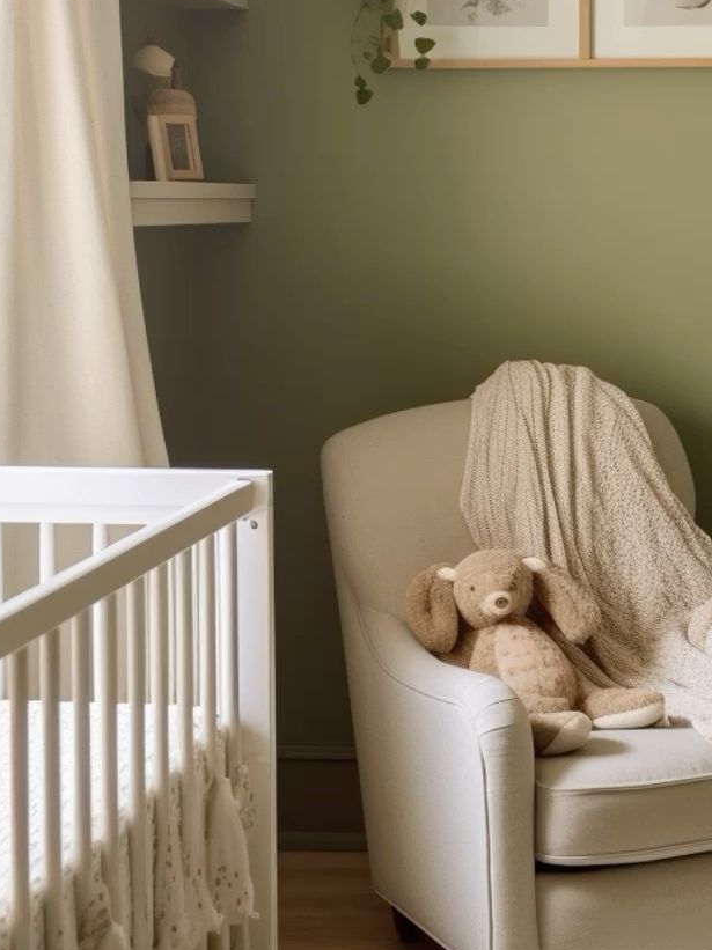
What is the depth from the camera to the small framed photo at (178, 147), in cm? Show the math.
Edge pixels: (175, 115), (175, 182)
Real size across the view ≈ 12.1 cm
Apparent size = 182 − 115 = 67 px
Focal length ≈ 1850 px
Distance from the camera = focal length × real size ÷ apparent size = 1850 × 12.1 ÷ 67 = 334.1 cm
